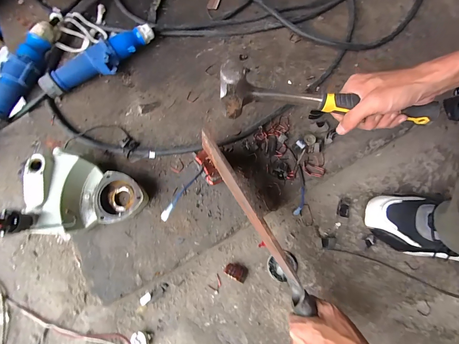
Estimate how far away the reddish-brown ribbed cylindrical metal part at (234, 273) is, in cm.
43.4
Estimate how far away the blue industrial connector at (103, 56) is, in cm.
51.1
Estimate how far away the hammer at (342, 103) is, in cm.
34.8
